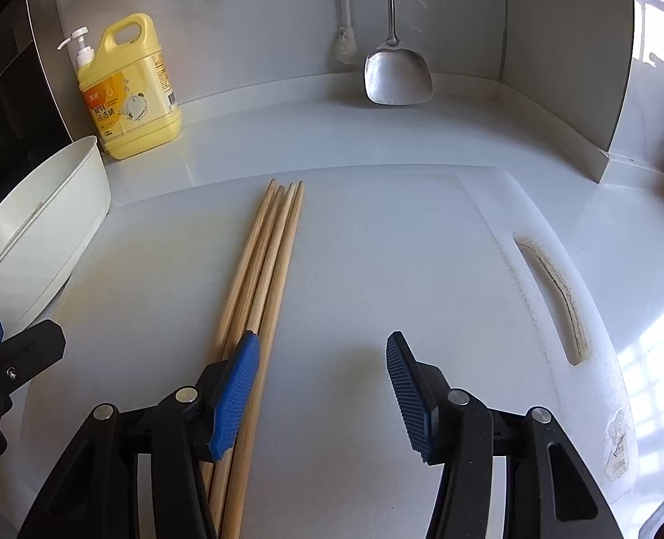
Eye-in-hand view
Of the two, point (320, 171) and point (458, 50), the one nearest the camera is point (320, 171).
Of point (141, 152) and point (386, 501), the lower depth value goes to point (386, 501).
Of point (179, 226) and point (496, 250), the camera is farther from point (179, 226).
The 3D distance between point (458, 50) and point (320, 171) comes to 38.0 cm.
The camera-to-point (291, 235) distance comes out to 17.7 cm.
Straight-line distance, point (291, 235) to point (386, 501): 15.1 cm.
